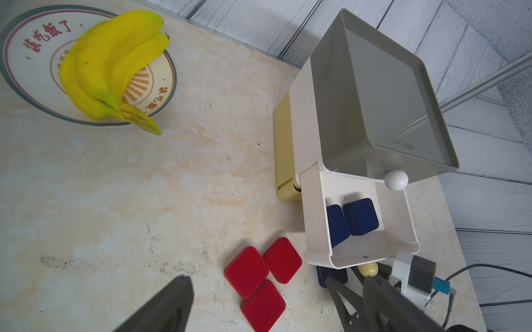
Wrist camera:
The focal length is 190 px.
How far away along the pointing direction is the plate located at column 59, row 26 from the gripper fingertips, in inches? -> Around 11.0 in to go.
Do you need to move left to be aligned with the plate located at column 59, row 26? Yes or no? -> Yes.
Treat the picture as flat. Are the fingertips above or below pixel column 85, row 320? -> The fingertips appear above pixel column 85, row 320 in the picture.
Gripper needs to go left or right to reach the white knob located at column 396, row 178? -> I'd say right.
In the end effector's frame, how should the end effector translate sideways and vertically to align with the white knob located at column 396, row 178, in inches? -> It's 6.5 in to the right and 1.1 in down in the gripper's frame.
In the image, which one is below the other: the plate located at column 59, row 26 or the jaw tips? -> The jaw tips appear below the plate located at column 59, row 26 in the image.
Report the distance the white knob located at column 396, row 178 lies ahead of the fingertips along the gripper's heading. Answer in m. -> I'd say 0.159 m.
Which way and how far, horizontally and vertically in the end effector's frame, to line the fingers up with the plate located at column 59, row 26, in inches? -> The sideways and vertical offset from the gripper's axis to the plate located at column 59, row 26 is 12.4 in to the left and 5.8 in up.
